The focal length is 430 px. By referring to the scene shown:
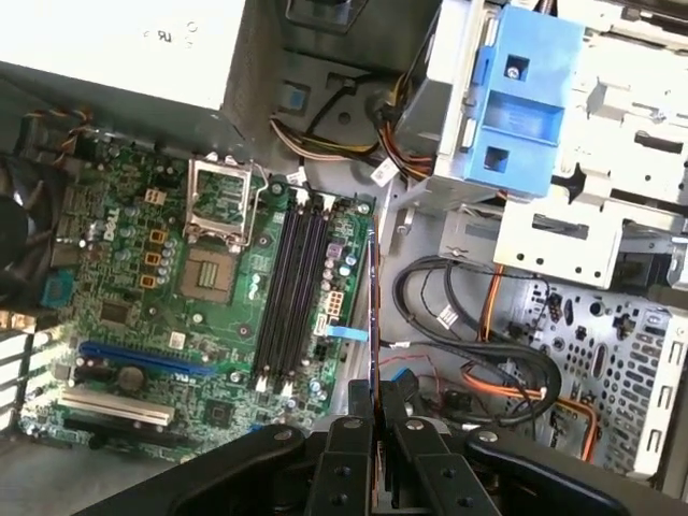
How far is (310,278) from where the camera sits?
340 mm

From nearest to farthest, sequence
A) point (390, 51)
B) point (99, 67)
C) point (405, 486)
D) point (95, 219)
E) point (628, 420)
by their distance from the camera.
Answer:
point (405, 486) → point (99, 67) → point (628, 420) → point (390, 51) → point (95, 219)

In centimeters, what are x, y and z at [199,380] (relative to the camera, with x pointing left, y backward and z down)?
(11.9, -34.8, 9.6)

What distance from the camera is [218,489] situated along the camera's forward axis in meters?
0.088

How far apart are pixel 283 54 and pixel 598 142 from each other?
0.232m

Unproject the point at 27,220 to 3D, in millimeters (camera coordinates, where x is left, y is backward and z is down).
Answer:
(198, -262, -26)

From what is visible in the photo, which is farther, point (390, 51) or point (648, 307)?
point (390, 51)

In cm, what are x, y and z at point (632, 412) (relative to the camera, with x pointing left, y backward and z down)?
(-15.7, -22.9, 8.2)

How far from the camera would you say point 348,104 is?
354 mm

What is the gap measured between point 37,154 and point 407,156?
0.258 m

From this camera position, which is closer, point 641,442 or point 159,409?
point 641,442

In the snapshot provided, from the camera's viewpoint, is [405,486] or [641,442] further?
[641,442]

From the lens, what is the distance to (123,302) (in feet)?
1.122

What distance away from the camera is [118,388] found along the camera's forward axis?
1.129 feet

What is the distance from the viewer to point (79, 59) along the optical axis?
0.197 m

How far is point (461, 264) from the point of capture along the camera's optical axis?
0.357 metres

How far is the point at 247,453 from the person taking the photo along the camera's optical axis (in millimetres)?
98

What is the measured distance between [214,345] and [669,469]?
30.2 cm

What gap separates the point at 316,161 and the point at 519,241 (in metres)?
0.196

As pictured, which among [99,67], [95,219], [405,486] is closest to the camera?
[405,486]

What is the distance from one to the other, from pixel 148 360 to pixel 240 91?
22.6 centimetres

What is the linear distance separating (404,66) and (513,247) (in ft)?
0.631

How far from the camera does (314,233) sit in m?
0.340
